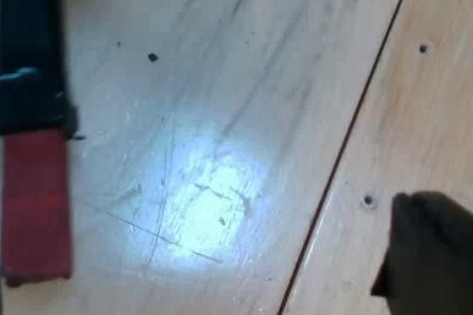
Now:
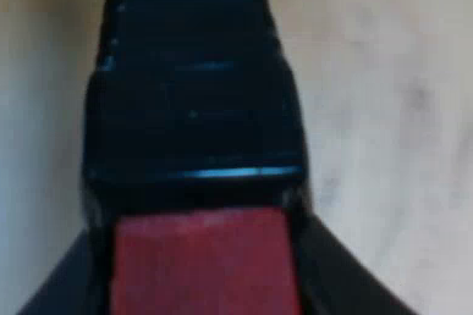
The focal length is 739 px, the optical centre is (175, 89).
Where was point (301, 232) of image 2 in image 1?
on the gripper
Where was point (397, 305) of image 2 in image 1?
on the gripper
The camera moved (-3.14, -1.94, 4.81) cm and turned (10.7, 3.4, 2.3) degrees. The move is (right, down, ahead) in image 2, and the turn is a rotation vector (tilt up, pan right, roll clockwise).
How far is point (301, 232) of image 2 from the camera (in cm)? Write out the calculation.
Same point in image 1: it moves with the camera, so can't triangulate
Depth ≈ 9.8 cm
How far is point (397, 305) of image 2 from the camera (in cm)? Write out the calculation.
Same point in image 1: it moves with the camera, so can't triangulate
Depth ≈ 8.4 cm
